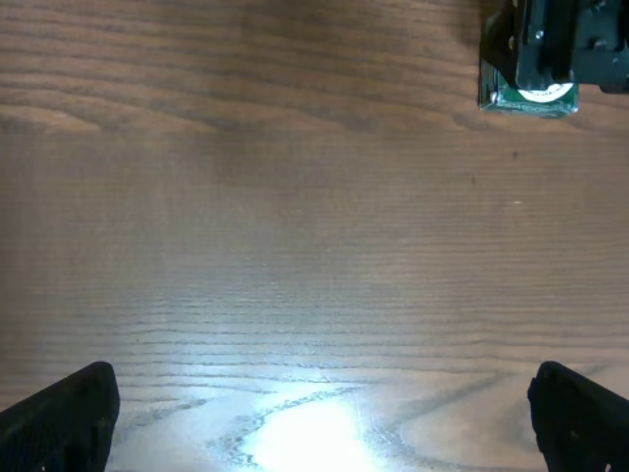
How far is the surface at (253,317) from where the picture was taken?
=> 29.4 centimeters.
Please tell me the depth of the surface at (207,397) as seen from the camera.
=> 29.2 centimeters.
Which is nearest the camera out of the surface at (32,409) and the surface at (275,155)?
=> The surface at (32,409).
